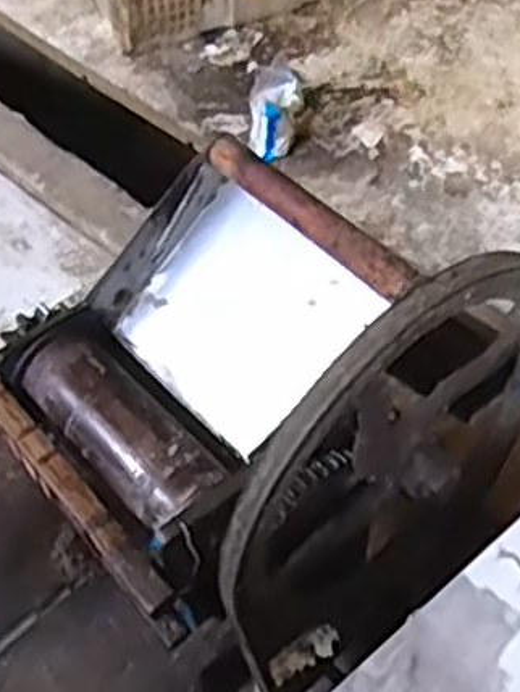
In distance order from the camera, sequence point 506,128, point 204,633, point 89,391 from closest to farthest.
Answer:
point 89,391 < point 204,633 < point 506,128

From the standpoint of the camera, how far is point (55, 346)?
588mm

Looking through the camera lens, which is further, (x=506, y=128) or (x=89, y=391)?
(x=506, y=128)

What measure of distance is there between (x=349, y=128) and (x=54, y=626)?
66.8 centimetres

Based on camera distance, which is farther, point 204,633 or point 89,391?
point 204,633

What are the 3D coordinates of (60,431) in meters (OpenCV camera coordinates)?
(-0.123, 0.053, 0.580)

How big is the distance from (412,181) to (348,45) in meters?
0.291

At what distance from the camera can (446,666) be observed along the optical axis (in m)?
0.477

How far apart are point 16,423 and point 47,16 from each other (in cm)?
92.6

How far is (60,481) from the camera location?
21.41 inches

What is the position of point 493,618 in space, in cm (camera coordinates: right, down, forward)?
(11.3, 13.2, 49.3)

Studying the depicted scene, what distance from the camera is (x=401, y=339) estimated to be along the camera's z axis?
452 millimetres

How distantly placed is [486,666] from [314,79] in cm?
86.7

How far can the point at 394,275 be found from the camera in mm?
517

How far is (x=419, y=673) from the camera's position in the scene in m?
0.475

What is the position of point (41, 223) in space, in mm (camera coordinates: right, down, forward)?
(-252, -141, 1058)

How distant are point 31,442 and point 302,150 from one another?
2.069 ft

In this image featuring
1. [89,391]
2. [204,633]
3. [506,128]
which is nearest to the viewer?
[89,391]

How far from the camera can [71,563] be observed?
0.751 meters

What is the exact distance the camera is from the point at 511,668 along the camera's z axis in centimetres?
47.6

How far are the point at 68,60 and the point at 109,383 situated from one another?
821 millimetres

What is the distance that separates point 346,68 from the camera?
1215mm
